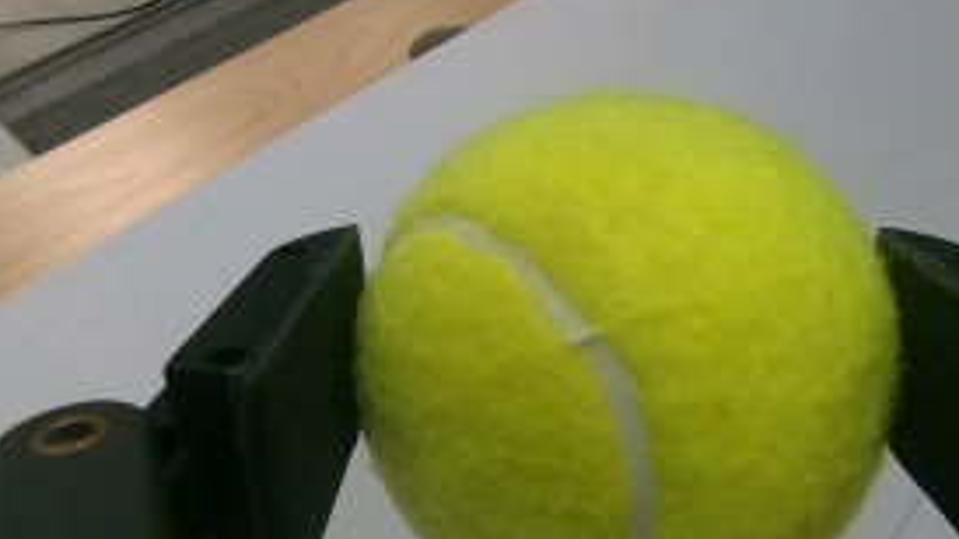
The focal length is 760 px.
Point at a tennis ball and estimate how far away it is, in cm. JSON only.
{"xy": [624, 327], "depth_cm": 7.9}
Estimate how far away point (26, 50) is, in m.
1.564
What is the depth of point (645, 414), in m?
0.080
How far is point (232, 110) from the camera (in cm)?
39.4
